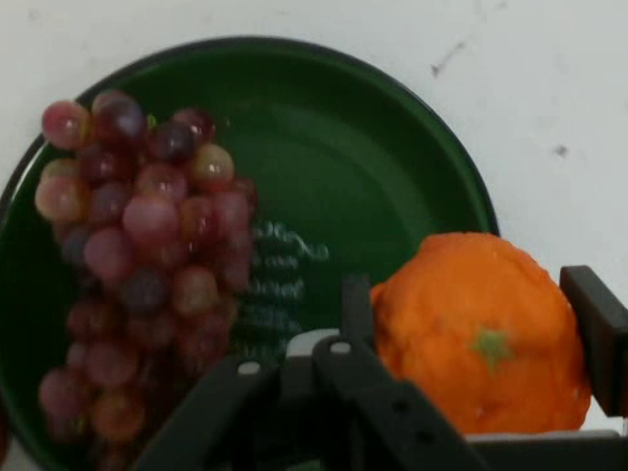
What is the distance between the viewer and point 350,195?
366 mm

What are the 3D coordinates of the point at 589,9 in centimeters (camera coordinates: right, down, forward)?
(13.1, -10.8, 37.3)

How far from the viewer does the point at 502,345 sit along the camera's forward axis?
0.166 meters

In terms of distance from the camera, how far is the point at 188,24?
38.8cm

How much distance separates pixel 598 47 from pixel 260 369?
294 millimetres

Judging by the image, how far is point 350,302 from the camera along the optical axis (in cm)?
17.3

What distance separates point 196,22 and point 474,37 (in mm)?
135

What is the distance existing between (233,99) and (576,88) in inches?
6.35

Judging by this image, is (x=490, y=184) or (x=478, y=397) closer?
(x=478, y=397)

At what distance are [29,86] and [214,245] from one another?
0.139m

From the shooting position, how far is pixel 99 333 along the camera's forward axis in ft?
1.046

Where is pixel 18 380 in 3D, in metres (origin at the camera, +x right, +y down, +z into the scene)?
(-0.123, 0.061, 0.338)

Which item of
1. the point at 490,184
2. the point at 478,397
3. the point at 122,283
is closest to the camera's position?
the point at 478,397

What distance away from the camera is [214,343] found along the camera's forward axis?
31.8 cm

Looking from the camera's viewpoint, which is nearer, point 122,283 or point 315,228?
point 122,283

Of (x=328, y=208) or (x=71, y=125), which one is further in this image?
(x=328, y=208)

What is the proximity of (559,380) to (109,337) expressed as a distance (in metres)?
0.201

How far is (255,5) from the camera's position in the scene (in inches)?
15.23

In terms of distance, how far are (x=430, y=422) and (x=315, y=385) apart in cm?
3.6

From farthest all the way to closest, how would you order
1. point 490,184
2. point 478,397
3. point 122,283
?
point 490,184 > point 122,283 > point 478,397

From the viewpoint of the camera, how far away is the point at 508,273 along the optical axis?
0.179m

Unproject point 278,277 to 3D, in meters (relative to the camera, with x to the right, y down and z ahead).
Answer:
(-0.016, 0.019, 0.363)

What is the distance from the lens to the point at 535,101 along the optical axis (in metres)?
0.369
